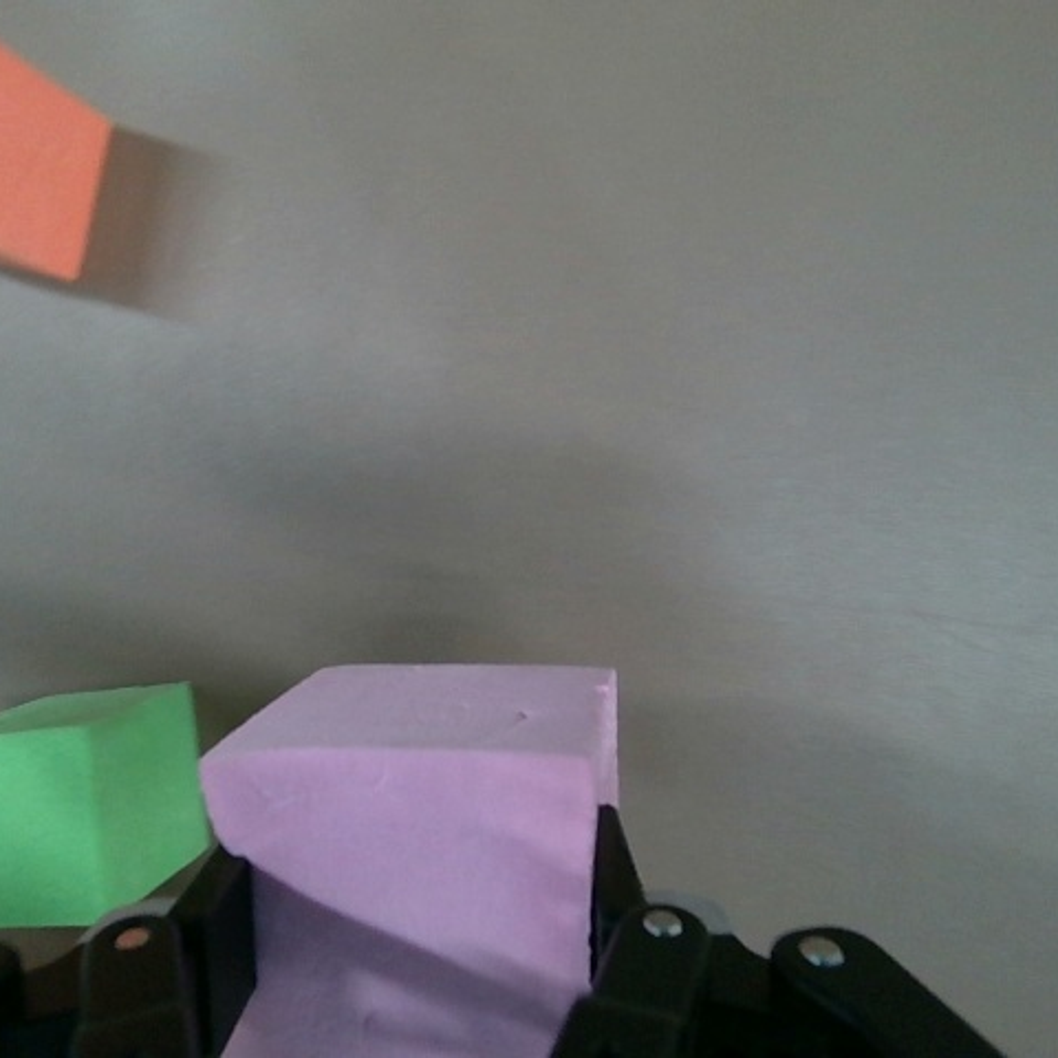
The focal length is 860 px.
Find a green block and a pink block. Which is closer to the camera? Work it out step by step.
Green block: at (65, 803), depth: about 25.0 cm
Pink block: at (413, 805), depth: about 13.1 cm
Compare the depths: 13.1 < 25.0
Answer: pink block
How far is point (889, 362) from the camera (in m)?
0.26
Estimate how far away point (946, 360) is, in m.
0.25
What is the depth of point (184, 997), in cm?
9.7
